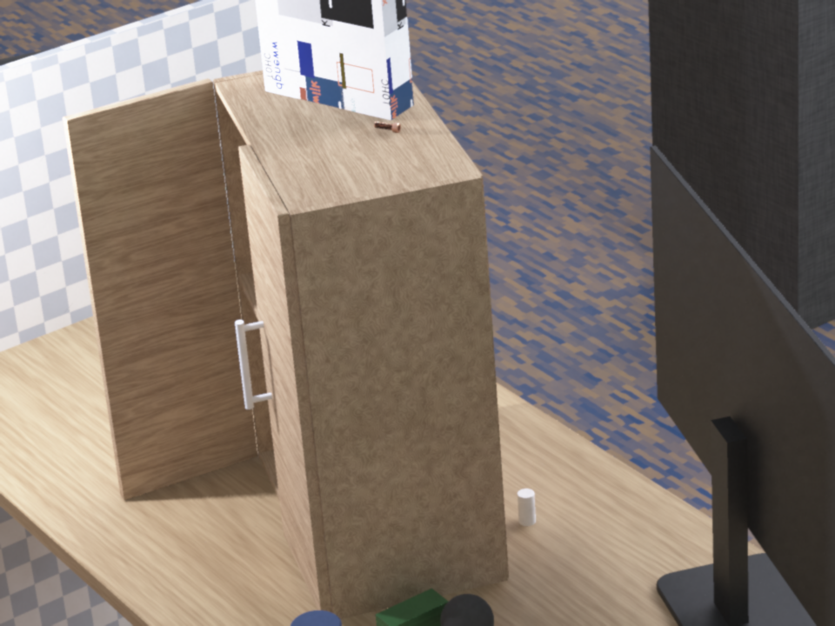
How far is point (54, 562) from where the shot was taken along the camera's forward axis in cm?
415.2

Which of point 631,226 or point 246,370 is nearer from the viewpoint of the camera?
point 246,370

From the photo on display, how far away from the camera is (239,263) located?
3.465 m

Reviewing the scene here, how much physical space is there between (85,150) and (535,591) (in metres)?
0.806

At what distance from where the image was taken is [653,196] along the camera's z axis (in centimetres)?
324.2

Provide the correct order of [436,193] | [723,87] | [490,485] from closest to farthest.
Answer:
[436,193] < [490,485] < [723,87]

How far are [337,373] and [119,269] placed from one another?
43.1 cm

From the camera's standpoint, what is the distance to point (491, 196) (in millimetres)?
6268

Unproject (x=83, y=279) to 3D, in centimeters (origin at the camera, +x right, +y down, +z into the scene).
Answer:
(-51.6, -5.2, 398.1)

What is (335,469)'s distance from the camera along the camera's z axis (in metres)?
3.167

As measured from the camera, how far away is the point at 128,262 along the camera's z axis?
3392 millimetres

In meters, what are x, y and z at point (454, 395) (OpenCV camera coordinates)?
(0.045, 0.101, 3.167)

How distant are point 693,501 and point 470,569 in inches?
71.73

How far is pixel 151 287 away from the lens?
3424 millimetres

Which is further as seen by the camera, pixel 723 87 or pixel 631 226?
pixel 631 226

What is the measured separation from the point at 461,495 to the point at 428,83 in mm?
3739

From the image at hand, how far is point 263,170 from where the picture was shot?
3096 millimetres
